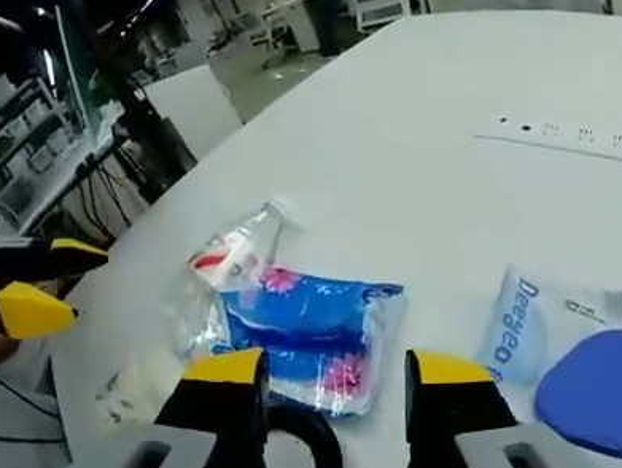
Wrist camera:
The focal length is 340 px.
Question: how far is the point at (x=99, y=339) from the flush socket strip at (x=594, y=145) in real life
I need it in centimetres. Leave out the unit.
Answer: 61.2

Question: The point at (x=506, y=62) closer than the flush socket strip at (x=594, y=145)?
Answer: No.

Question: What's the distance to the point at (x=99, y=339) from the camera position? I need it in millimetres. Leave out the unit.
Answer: 354

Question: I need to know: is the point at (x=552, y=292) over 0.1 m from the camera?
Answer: Yes.

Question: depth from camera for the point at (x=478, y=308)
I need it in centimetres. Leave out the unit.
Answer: 21.0

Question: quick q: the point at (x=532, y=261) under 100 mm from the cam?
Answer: No.

